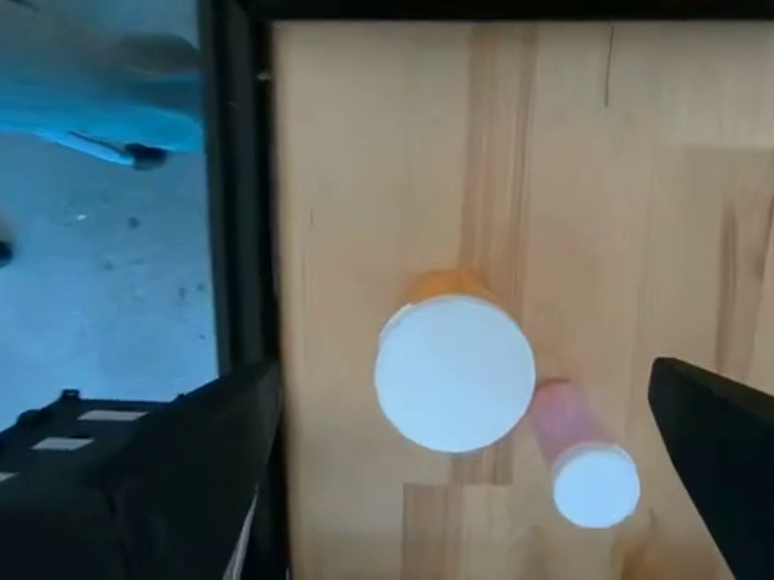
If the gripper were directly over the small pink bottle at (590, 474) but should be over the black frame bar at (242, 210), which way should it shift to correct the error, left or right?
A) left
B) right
A
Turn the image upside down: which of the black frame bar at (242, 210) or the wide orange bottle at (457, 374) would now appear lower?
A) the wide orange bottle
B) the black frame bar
B
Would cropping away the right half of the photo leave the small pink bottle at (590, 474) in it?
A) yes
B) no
B
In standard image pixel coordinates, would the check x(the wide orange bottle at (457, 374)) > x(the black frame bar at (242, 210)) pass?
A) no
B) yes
B
